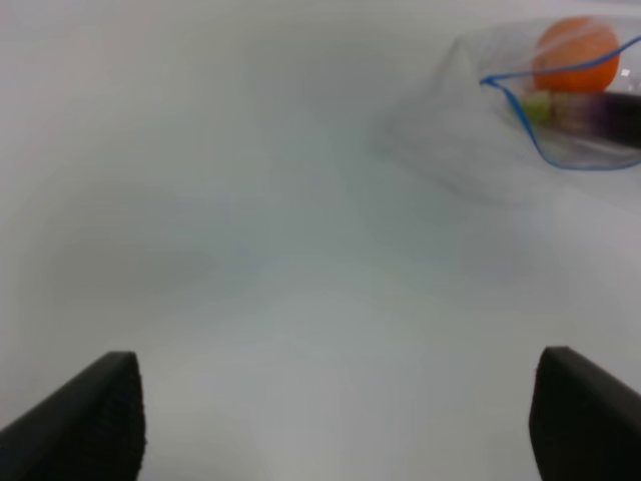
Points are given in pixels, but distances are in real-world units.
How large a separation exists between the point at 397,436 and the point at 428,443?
0.81 inches

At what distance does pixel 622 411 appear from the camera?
3.70 inches

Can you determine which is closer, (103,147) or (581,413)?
(581,413)

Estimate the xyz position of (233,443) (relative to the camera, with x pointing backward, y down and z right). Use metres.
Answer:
(-0.391, 0.127, -0.059)

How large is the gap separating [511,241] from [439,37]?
0.668ft

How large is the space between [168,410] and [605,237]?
354 mm

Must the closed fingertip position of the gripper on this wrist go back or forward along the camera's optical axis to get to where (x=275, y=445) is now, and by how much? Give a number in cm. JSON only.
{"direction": "forward", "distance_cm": 26.8}

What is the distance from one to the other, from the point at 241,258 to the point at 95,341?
117 mm

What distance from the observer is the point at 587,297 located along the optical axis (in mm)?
461

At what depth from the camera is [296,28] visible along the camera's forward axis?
0.544 metres

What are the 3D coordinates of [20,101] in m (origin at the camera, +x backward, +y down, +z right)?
(-0.503, -0.117, -0.251)

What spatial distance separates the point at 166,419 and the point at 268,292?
0.368ft

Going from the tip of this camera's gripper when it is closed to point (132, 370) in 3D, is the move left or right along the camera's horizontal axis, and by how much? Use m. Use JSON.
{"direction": "left", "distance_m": 0.041}

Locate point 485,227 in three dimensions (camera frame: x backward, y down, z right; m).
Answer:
(-0.483, -0.013, 0.126)

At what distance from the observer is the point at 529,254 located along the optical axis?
0.475 meters

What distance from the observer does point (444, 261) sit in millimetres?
468

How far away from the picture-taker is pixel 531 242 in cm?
48.0

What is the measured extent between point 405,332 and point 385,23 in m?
0.287

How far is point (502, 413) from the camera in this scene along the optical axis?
41.4 centimetres

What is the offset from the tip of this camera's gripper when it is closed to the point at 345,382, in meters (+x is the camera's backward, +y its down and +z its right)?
(-0.295, 0.065, 0.010)

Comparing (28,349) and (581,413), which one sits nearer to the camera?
(581,413)

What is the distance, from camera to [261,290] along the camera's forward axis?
0.450m

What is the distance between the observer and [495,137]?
1.698ft

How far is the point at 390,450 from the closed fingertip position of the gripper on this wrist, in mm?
293

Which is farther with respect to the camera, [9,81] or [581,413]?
[9,81]
